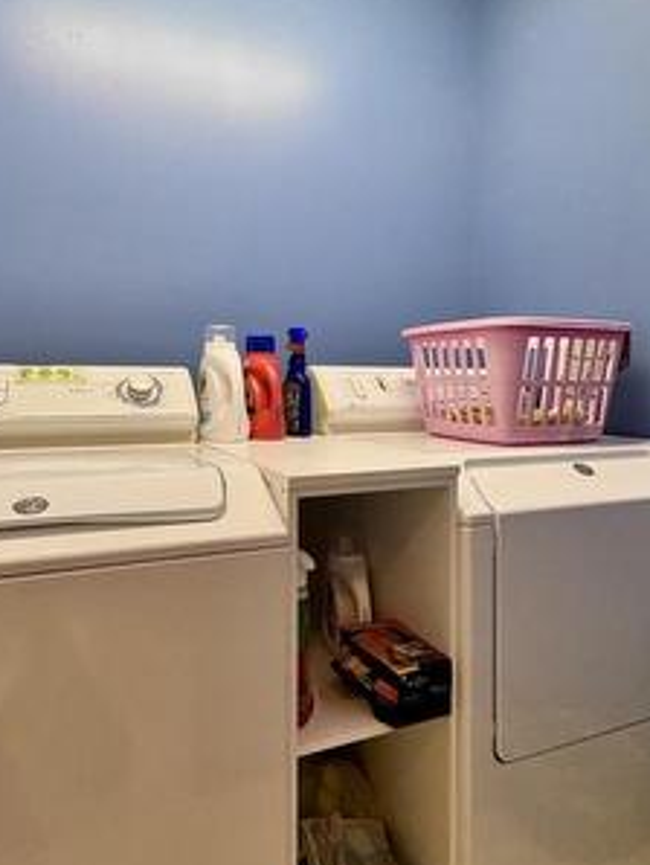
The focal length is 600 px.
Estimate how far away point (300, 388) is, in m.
1.597
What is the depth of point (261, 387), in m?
1.467
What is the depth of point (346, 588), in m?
1.270
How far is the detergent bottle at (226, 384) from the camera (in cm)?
141.4
